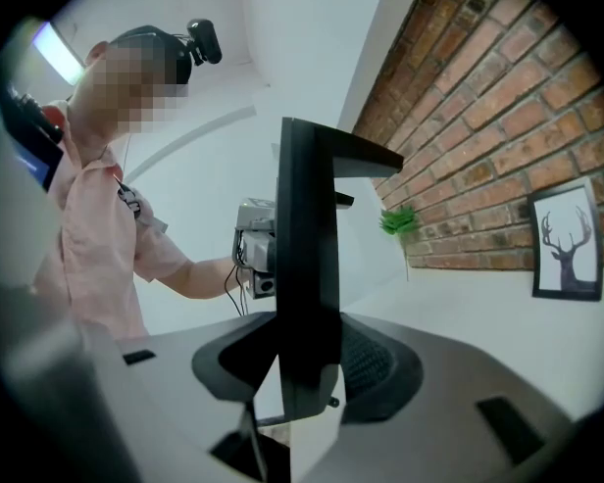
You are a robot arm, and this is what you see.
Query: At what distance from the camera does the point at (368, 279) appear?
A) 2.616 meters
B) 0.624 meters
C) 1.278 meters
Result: B
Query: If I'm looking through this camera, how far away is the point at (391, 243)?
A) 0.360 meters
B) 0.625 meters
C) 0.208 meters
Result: B
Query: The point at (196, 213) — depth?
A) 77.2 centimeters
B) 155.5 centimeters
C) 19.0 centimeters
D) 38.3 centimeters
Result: A
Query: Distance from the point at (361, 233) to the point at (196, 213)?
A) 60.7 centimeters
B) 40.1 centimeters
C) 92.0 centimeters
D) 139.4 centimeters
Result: C
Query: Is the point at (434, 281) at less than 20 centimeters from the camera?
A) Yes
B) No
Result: B
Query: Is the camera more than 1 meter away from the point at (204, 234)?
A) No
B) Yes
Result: A
